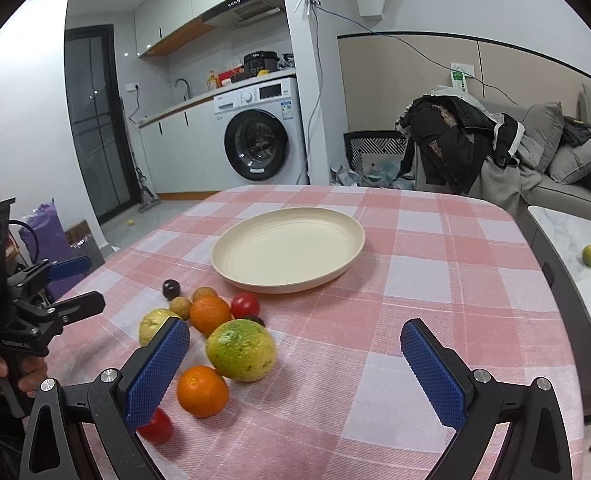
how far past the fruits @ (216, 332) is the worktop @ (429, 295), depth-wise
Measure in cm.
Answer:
around 6.0 cm
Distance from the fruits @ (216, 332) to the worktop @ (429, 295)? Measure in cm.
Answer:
around 20.7 cm
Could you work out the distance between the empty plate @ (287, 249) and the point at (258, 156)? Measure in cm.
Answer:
around 153.5 cm
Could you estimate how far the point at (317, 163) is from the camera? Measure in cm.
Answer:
around 155.4 cm
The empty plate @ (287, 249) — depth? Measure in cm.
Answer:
around 35.2 cm
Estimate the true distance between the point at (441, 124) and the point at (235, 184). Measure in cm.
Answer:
around 152.2 cm
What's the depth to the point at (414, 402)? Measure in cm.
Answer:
around 14.1 cm
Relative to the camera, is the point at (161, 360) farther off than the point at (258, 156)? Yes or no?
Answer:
no
